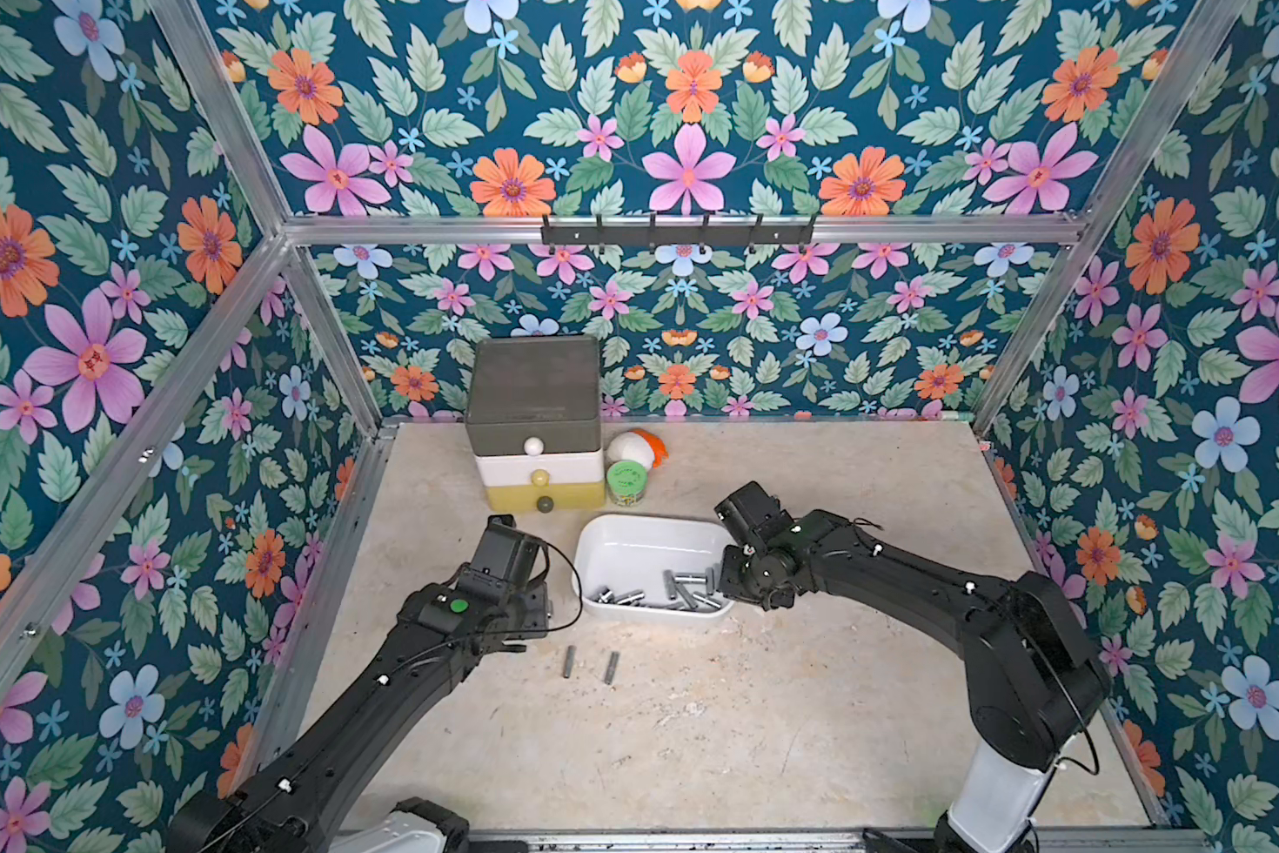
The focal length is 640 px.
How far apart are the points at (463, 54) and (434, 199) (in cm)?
20.6
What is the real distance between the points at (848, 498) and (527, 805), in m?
0.700
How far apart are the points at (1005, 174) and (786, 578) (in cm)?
68.6
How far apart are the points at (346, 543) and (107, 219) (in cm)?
55.7
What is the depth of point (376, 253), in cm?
99.3
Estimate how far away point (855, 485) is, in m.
1.140
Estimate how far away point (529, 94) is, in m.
0.817
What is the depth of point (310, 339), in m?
1.071
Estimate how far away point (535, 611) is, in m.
0.747
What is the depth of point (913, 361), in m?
1.168
